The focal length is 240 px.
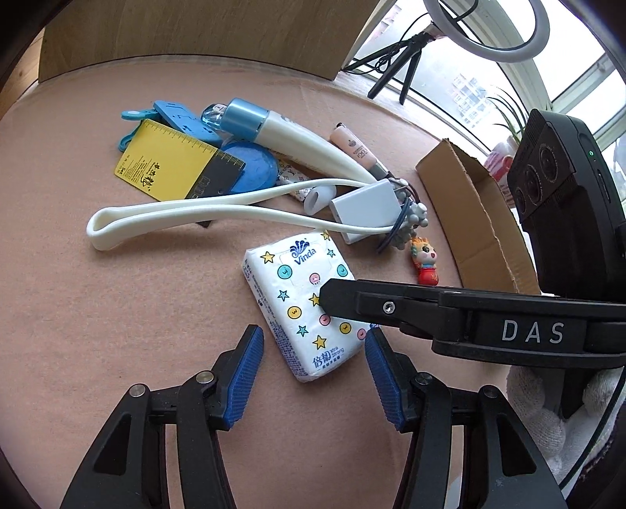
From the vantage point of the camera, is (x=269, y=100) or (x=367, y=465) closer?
(x=367, y=465)

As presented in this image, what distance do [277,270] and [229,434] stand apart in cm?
9.3

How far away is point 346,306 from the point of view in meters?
0.107

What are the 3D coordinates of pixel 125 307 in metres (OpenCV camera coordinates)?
(-0.103, 0.022, 0.100)

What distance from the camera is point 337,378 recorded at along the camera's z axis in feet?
0.454

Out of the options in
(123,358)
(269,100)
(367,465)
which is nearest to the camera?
(123,358)

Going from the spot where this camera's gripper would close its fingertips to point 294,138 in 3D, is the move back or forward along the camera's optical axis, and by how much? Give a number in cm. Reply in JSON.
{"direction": "forward", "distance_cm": 2.2}

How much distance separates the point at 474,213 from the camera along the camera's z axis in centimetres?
21.7

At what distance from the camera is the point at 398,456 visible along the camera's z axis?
0.130m

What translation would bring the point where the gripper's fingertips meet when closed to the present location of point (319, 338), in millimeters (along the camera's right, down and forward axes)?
(3, 1, -13)

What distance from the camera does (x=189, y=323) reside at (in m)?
0.115

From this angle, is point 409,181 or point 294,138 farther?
point 409,181

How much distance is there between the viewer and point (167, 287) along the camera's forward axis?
0.116 metres

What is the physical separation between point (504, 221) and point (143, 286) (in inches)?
18.38

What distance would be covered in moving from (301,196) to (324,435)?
6.43 inches

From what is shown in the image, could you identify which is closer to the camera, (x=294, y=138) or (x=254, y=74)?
(x=294, y=138)

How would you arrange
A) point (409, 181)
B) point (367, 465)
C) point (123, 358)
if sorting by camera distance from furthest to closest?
point (409, 181) > point (367, 465) > point (123, 358)

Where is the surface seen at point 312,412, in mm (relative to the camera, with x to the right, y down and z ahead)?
(-1, 85, 123)

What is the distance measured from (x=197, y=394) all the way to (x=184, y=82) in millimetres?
297

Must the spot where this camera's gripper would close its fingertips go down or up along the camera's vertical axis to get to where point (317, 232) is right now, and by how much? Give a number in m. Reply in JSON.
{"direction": "up", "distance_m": 0.055}

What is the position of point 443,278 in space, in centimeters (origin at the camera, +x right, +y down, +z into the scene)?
(13.6, 1.2, 22.7)

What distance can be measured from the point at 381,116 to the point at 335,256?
1.072 feet

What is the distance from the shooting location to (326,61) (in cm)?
29.3

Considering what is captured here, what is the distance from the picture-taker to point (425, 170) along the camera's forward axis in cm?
27.7

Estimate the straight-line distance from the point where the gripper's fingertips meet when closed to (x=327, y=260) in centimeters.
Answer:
3.9

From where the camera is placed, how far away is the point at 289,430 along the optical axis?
0.371ft
